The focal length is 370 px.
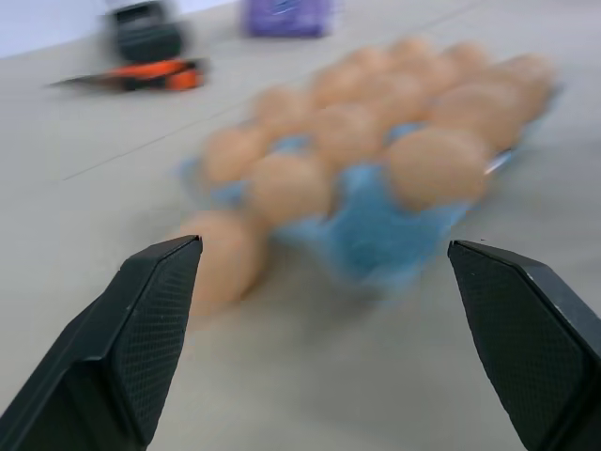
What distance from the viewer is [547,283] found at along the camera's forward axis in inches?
2.74

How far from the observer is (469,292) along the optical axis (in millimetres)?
93

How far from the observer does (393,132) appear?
0.703 feet

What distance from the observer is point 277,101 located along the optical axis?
9.28 inches

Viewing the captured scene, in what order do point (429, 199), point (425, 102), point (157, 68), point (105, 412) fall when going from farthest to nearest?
point (157, 68) > point (425, 102) > point (429, 199) > point (105, 412)

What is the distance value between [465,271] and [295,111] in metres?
0.17

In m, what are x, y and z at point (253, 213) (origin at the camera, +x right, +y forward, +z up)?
(-0.023, 0.181, 0.006)

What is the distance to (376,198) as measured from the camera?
0.567 ft

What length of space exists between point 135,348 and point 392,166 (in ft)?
0.46

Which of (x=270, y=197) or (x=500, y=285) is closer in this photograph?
(x=500, y=285)

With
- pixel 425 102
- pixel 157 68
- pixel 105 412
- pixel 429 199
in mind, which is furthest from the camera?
pixel 157 68

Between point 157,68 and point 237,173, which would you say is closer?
point 237,173

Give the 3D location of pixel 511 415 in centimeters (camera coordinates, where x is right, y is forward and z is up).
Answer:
(4.2, 7.3, -3.8)

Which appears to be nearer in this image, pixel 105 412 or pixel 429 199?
pixel 105 412

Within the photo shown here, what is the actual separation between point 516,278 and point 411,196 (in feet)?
0.32

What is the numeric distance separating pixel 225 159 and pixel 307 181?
0.05 meters

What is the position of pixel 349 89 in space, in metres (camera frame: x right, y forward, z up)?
(0.033, 0.246, 0.091)

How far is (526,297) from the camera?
7.0cm

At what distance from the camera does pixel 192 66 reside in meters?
0.41

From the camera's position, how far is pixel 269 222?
177mm

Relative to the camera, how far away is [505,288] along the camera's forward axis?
0.08m

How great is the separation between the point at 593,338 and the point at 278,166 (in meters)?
0.14
